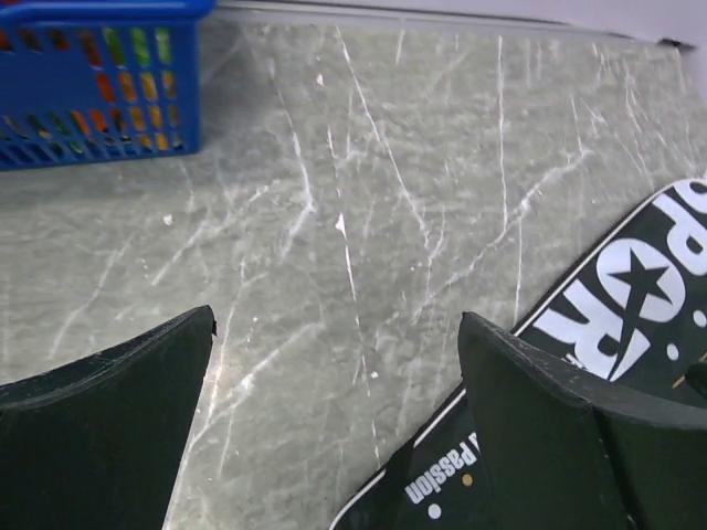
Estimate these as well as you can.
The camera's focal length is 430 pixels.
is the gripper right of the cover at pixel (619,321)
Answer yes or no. No
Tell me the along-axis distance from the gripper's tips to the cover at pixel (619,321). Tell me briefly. Still 6.8 inches.
